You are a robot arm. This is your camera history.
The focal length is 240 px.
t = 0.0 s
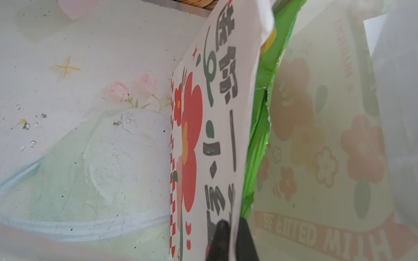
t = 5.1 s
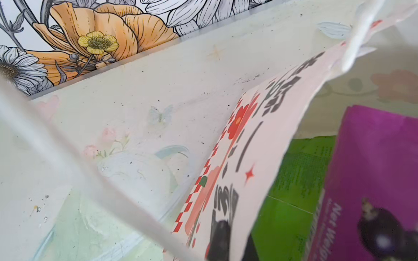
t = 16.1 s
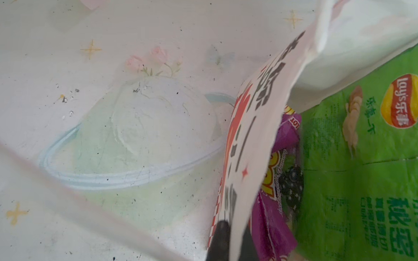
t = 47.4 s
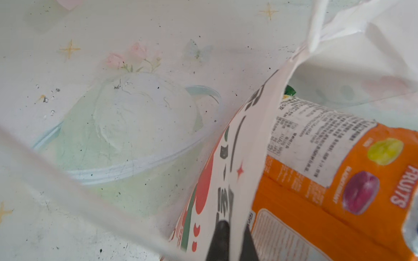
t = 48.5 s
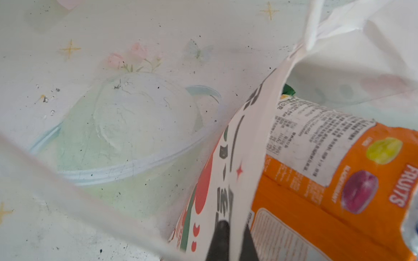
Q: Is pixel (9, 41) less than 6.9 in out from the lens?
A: No
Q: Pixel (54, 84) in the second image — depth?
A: That's 20.6 in.
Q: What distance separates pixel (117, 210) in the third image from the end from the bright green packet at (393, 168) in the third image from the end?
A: Roughly 12.0 in in a straight line.
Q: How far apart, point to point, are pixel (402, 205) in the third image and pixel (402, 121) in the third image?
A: approx 2.0 in
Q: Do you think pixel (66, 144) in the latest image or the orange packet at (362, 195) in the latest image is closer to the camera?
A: The orange packet at (362, 195) in the latest image is closer.
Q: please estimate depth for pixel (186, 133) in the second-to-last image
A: It's roughly 14.2 in from the lens.
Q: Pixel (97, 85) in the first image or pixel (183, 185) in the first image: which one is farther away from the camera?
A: Pixel (97, 85) in the first image is the farther one.
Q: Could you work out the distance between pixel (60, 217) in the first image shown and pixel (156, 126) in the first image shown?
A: About 5.4 in apart.
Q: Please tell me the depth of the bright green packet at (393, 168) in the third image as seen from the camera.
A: Roughly 6.4 in.
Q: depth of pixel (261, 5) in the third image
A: The camera is 15.5 in from pixel (261, 5) in the third image.
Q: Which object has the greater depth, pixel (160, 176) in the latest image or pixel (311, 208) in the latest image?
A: Pixel (160, 176) in the latest image, I'd say.
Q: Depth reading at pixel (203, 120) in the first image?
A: I'd estimate 5.7 in.
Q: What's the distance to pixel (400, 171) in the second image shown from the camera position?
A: Looks like 3.2 in.
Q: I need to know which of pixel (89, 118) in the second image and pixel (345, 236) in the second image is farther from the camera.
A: Pixel (89, 118) in the second image lies farther out.
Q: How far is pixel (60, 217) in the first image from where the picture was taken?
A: The camera is 11.8 in from pixel (60, 217) in the first image.
